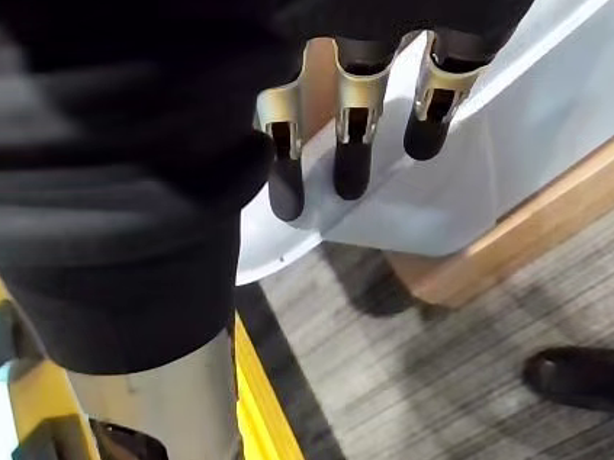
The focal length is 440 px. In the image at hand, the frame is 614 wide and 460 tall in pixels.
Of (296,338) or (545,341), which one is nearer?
(545,341)

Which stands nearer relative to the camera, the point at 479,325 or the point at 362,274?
the point at 479,325

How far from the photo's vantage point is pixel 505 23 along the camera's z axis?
7.4 cm

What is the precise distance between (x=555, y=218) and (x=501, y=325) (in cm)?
18.0

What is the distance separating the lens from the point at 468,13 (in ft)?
0.221

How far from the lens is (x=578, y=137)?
0.324m

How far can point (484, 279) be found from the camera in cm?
53.5

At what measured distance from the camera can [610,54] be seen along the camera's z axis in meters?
0.224

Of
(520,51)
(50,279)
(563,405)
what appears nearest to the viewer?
(50,279)

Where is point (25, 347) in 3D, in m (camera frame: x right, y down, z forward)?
(-0.441, 0.184, 0.658)

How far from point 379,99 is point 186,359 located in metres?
0.090

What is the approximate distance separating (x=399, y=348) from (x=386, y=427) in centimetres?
11.3

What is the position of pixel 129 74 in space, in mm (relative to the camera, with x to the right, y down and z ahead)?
(-18, -15, 45)

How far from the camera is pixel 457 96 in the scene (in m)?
0.122

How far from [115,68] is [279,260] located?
12.8 cm

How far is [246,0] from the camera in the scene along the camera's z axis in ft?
0.161

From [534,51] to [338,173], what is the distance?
0.341ft

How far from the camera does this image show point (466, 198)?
0.985ft

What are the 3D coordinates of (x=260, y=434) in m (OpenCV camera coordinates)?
(-0.051, 0.228, 0.472)

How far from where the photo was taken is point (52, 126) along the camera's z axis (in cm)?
4.5

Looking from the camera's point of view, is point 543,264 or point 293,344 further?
point 293,344

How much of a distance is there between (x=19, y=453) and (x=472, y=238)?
25.77 inches

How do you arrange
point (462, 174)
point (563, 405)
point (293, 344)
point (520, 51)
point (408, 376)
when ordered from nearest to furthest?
point (520, 51) → point (462, 174) → point (563, 405) → point (408, 376) → point (293, 344)
